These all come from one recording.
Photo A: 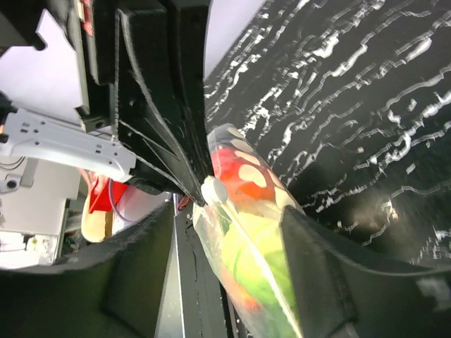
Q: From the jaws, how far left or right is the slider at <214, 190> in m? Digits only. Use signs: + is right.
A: -0.007
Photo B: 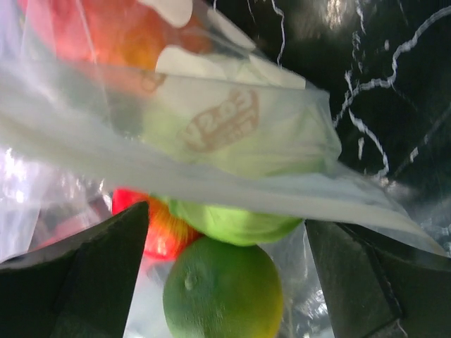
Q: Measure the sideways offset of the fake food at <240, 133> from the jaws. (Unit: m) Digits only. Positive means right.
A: +0.008
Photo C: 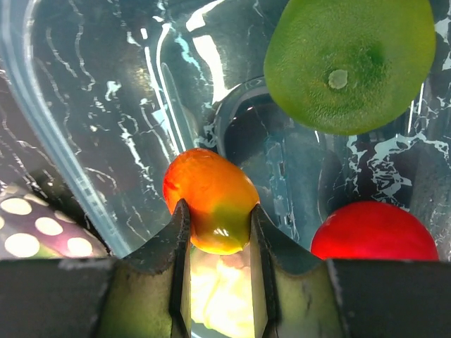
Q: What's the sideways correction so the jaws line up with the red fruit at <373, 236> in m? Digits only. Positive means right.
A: +0.090
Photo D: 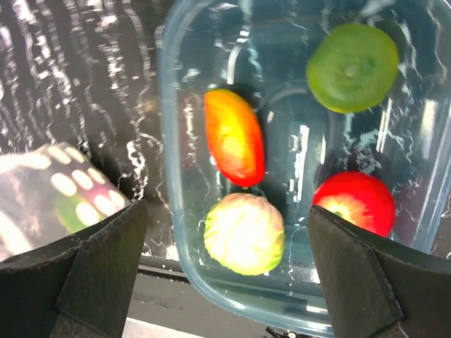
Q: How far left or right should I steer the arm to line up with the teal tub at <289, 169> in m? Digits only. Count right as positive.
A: +0.076
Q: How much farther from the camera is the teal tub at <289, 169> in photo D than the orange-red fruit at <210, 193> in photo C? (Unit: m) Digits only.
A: 0.201
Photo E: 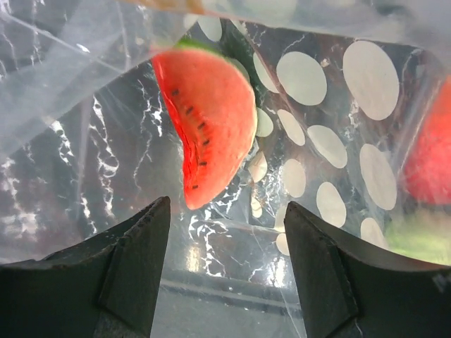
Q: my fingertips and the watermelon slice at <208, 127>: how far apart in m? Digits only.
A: 0.080
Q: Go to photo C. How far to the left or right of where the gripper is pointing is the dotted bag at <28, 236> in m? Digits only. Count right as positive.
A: -0.209
